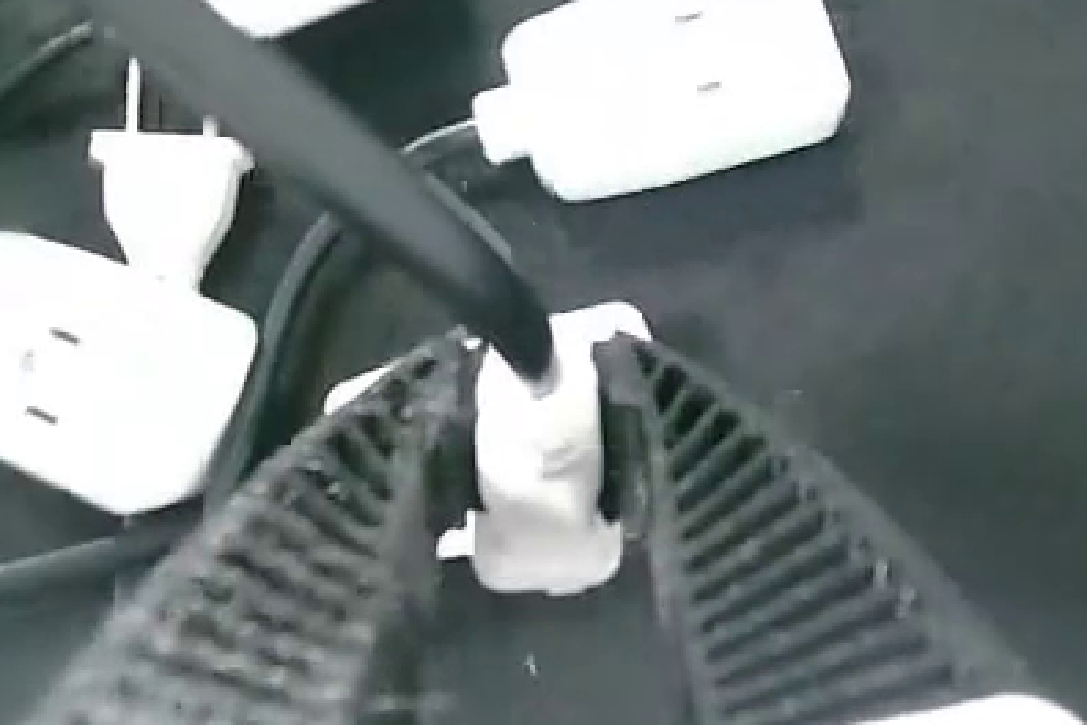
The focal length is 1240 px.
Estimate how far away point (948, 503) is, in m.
0.19
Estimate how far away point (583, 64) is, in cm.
19.3
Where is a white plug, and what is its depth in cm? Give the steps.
Position in the image: (168, 185)
Edge pixels: (92, 143), (232, 213)
Size in pixels = √((232 - 92)² + (213 - 143)²) = 157 px
Actual size ≈ 2.5 cm
Depth = focal length × actual size / size in pixels = 1240 × 2.5 / 157 = 19.7 cm
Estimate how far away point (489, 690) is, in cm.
18.4
